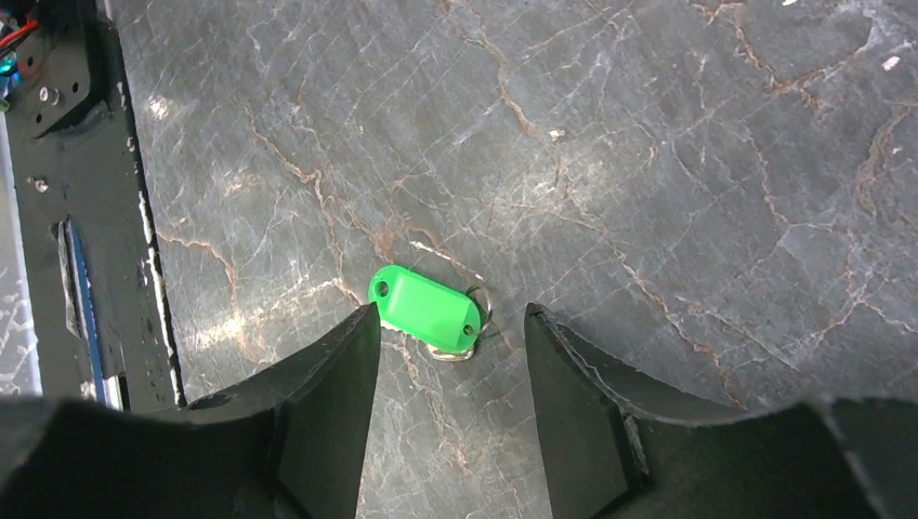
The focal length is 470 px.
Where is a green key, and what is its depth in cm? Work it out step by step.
Pixel: (429, 310)
Edge pixels: (413, 336), (436, 283)
Size in the image = sqrt((436 - 413)**2 + (336 - 283)**2) = 58 px
Actual size ~ 2.1 cm
Depth = focal length * actual size / size in the image = 470 * 2.1 / 58 = 17.0 cm
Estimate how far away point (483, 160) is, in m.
0.170
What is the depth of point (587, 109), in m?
0.156
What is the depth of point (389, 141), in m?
0.188
